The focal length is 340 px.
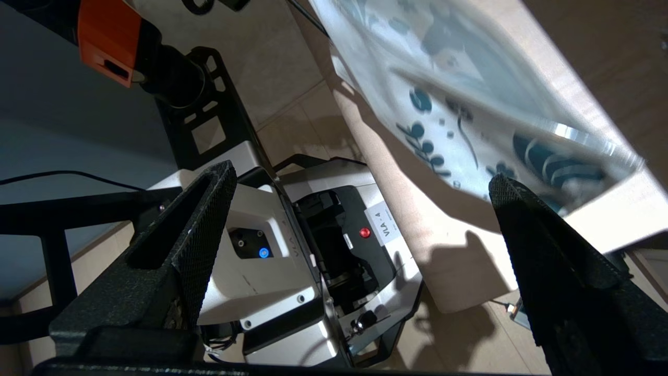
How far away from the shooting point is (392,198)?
347 mm

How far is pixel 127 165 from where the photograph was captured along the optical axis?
1.105 m

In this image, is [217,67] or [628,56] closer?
[628,56]

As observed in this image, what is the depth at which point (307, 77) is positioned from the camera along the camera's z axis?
1.242 metres

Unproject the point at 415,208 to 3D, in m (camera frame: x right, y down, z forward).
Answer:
(0.078, 0.019, 0.333)

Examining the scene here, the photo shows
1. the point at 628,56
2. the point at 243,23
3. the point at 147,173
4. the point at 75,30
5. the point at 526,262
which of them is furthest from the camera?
the point at 243,23

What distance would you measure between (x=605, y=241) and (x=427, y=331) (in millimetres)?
832

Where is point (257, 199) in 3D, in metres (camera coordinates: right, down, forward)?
(-0.110, 0.014, 0.470)

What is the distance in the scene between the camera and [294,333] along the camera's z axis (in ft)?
1.589

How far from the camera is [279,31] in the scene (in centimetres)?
130.6

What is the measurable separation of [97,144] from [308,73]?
71.4 centimetres

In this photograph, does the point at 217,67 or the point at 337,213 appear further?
the point at 337,213

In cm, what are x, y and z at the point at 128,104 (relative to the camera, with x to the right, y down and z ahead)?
(-56.8, -23.1, 91.2)

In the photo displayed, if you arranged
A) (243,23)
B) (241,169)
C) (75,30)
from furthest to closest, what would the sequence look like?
(243,23) > (241,169) > (75,30)

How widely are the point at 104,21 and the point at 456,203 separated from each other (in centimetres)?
46.6

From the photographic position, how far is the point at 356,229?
2.835 ft

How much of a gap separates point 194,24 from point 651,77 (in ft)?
5.327

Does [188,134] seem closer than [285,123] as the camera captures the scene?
Yes

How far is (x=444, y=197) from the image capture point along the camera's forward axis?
32.3 cm

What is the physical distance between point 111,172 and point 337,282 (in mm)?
820

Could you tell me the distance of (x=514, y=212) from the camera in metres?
0.104

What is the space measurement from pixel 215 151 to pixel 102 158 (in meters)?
0.667

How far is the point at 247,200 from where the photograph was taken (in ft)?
1.435
